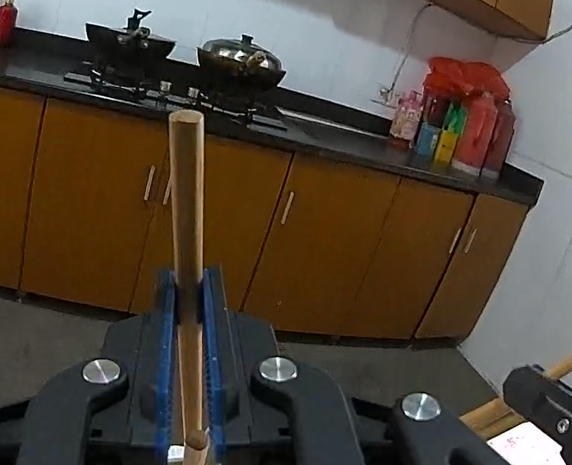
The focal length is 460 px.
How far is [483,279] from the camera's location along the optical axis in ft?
6.277

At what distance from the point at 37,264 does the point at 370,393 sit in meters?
1.241

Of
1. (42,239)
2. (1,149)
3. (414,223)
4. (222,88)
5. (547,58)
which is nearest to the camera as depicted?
(1,149)

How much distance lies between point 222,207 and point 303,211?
0.267 metres

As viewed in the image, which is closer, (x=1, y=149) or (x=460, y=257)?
(x=1, y=149)

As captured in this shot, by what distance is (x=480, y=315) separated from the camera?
79.62 inches

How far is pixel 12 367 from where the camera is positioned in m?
1.113

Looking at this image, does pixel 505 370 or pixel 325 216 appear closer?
pixel 325 216

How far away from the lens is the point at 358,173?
1.496 m

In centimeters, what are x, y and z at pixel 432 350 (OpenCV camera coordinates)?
(69.9, 55.6, 203.7)

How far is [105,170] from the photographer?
4.080ft

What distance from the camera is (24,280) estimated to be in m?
1.326

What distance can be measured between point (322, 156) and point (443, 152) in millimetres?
810

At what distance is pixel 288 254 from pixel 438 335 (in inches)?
35.84

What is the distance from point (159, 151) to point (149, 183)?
4.04 inches

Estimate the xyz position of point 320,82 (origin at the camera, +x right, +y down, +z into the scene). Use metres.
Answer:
(0.161, -0.636, 1.904)

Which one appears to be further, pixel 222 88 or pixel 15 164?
pixel 222 88

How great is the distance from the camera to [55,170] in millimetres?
1198

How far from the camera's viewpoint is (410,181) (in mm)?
1574

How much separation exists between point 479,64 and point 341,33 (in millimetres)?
746

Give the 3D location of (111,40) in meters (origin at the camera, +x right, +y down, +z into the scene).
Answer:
(-0.523, -0.588, 1.247)

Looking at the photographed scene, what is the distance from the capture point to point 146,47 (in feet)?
4.214

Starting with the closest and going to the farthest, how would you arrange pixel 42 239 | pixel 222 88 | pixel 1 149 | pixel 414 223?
pixel 1 149
pixel 42 239
pixel 222 88
pixel 414 223
